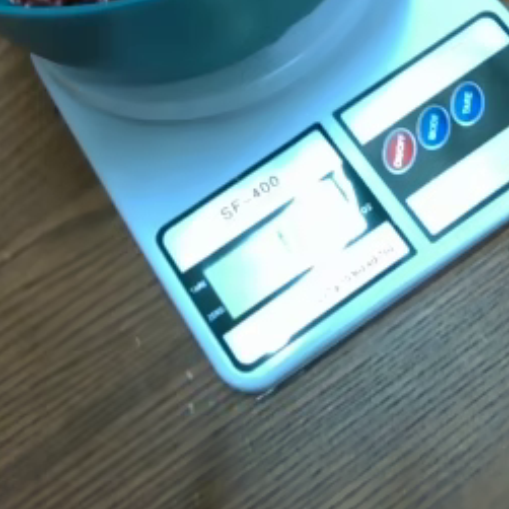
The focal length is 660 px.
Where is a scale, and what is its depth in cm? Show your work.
Pixel: (309, 173)
Opposite edges: (133, 234), (501, 4)
Span in pixels = √((501 − 133)² + (234 − 4)²) = 434 px
True span ≈ 15.2 cm
Distance = focal length × true span ÷ span in pixels = 660 × 15.2 ÷ 434 = 23.1 cm
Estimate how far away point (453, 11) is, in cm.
23.5
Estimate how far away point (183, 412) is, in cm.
21.9
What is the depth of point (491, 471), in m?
0.199
